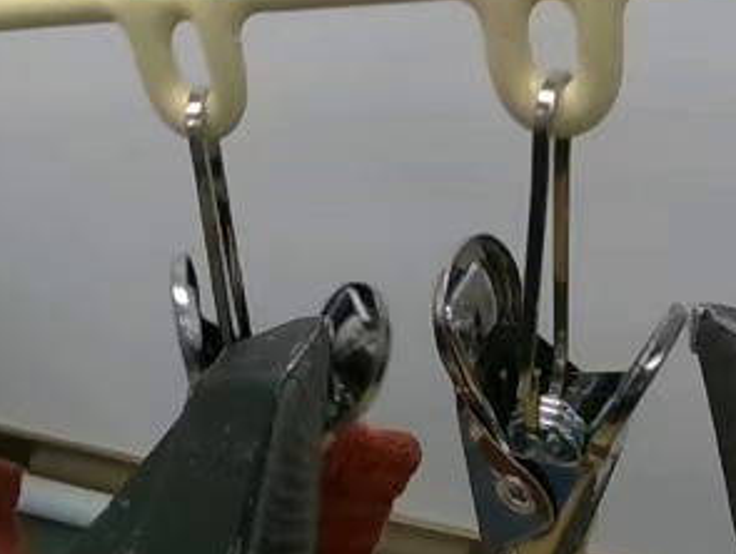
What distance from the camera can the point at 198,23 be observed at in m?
0.15

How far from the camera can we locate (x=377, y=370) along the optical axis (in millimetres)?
132

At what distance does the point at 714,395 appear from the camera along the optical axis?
0.10m

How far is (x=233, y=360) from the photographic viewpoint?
0.09 m

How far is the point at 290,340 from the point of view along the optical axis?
95 mm

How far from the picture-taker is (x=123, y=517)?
0.233ft
